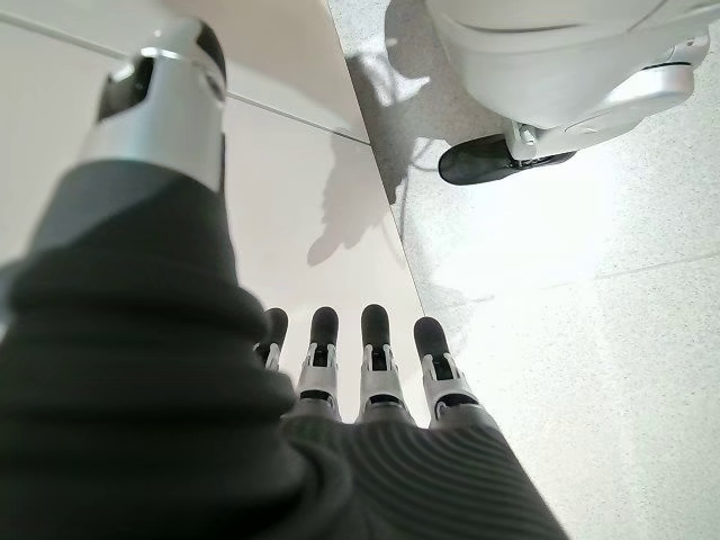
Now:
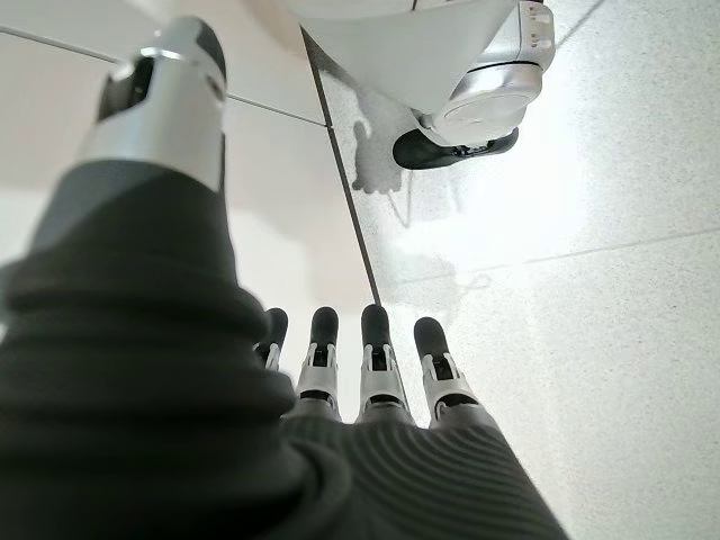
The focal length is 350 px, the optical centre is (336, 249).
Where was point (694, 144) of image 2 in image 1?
out of view
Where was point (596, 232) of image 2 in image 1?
[671, 243]
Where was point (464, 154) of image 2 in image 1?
[520, 167]
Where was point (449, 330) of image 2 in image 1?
[507, 354]
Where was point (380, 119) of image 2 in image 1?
[423, 134]
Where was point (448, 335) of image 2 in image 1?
[506, 361]
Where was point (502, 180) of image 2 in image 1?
[561, 192]
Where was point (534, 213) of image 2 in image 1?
[600, 225]
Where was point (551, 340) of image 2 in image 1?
[625, 363]
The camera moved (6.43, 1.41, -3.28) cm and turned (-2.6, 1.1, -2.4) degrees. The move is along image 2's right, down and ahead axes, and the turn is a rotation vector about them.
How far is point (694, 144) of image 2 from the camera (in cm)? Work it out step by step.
Same point in image 1: out of view, so can't triangulate
Depth ≈ 49.7 cm
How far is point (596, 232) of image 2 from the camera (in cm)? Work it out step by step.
Same point in image 1: (671, 243)
Lens distortion: too large to triangulate
Depth ≈ 55.7 cm
